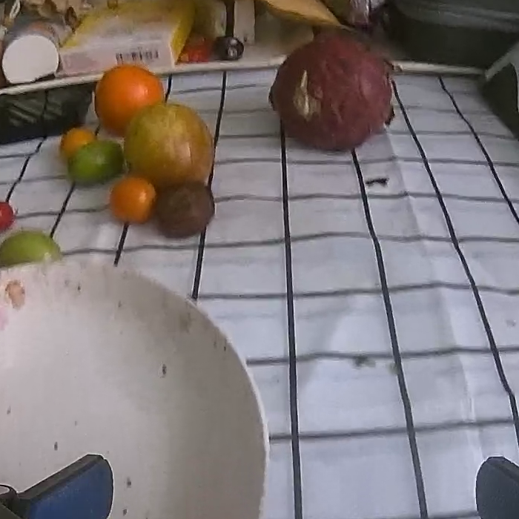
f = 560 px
**Question:** In a left-right flipped copy of this picture, which side would the green fruit @ (21,247) be on relative to the small round orange @ (132,196), right or left?
**Answer:** right

**Question:** Which should a helper touch first if told to work through the objects from left to right in this photo, the dark round fruit @ (185,210) or the green fruit @ (21,247)?
**Answer:** the green fruit

**Question:** To approach the small red fruit @ (0,216), should a gripper at the image's centre head left or right in the picture?
**Answer:** left

**Question:** To stack the small red fruit @ (0,216) on top of the dark round fruit @ (185,210), which way across the picture must the small red fruit @ (0,216) be moved, right or left?
**Answer:** right

